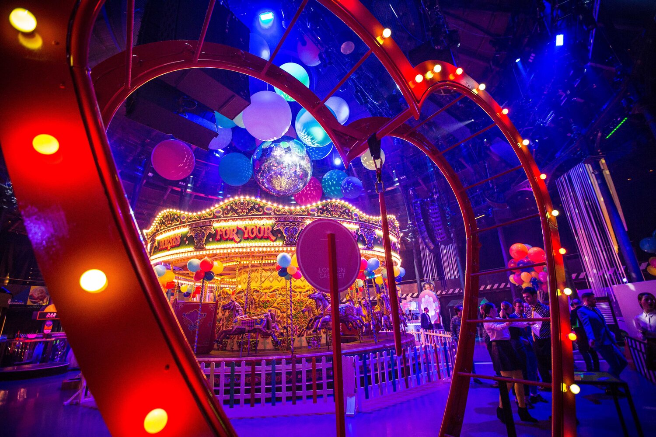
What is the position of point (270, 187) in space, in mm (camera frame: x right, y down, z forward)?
(-1302, -708, 6598)

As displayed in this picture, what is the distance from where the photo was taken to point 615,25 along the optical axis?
8188 mm

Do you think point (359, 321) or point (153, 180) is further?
point (153, 180)

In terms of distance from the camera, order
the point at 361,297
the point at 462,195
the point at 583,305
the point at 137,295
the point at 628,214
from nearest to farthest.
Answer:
the point at 137,295 → the point at 462,195 → the point at 583,305 → the point at 361,297 → the point at 628,214

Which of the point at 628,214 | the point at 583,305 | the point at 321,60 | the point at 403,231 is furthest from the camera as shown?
the point at 403,231

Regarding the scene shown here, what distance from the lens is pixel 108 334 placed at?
56 centimetres

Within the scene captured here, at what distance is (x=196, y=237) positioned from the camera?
29.3ft

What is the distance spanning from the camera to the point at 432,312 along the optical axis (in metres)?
17.3

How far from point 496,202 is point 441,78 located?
37.8 ft

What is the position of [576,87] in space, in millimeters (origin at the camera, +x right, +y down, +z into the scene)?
(6647, -3513, 7789)

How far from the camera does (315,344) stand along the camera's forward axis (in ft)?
29.3

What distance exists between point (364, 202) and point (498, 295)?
10076mm

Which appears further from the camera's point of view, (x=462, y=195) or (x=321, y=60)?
(x=321, y=60)

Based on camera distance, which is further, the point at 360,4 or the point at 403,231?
the point at 403,231

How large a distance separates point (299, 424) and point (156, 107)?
5.46 metres

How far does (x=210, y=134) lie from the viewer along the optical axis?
16.5 feet

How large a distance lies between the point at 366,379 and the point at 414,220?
381 inches

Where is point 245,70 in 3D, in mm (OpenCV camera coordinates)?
(-509, -911, 1788)

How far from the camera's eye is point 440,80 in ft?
6.32

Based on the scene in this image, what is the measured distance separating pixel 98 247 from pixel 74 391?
10395 millimetres

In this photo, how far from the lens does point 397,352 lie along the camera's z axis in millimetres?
1634

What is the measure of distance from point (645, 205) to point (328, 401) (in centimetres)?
1548

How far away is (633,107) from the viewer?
7.79m
